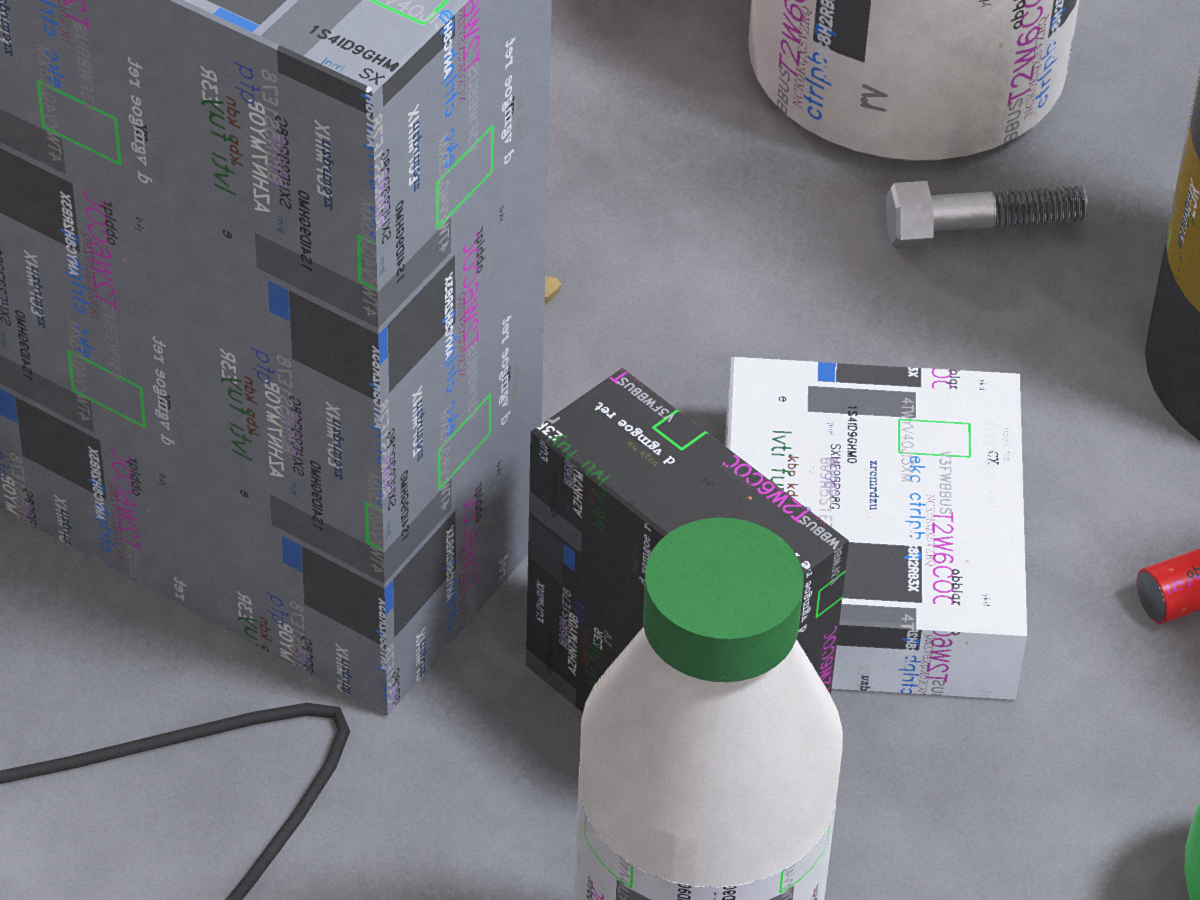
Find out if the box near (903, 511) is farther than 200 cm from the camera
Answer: Nope
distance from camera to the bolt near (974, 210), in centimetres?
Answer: Approx. 98.3 cm
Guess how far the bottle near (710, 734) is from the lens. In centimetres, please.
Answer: Approx. 71.2 cm
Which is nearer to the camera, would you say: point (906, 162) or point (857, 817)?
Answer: Point (857, 817)
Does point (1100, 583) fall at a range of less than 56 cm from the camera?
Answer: Nope
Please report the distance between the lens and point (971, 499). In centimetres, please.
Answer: Approx. 89.6 cm
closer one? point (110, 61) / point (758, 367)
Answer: Point (110, 61)
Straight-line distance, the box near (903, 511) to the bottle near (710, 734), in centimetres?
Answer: Approx. 19.2 cm
